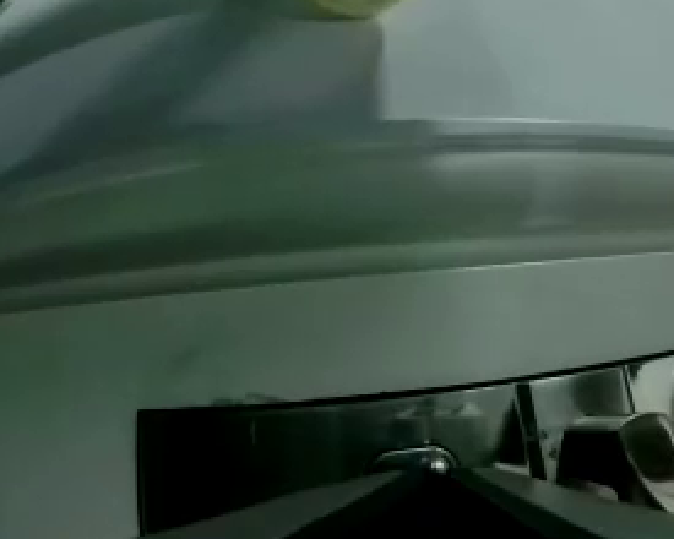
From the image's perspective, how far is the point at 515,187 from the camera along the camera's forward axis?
200 millimetres

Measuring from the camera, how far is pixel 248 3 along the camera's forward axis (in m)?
0.373

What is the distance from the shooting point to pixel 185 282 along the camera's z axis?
19.9cm

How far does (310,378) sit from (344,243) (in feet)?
0.238

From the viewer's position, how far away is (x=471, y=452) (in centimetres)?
12.9

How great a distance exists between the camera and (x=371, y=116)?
0.261 m

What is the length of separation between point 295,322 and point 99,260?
0.429ft

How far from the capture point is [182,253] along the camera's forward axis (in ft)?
0.679

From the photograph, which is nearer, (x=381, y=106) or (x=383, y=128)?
(x=383, y=128)

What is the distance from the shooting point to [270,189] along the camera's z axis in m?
0.219

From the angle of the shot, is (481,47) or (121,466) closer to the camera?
(121,466)

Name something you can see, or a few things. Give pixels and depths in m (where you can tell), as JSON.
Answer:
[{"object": "lock plate", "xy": [278, 454], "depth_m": 0.142}, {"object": "small metal key", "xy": [422, 464]}]

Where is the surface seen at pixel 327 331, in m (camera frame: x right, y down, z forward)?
(-0.005, 0.029, 0.171)

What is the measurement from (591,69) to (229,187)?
329 mm

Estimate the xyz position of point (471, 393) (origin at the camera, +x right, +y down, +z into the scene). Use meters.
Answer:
(0.054, 0.051, 0.140)

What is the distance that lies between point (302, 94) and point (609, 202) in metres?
0.235

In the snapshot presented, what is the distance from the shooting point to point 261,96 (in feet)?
0.945
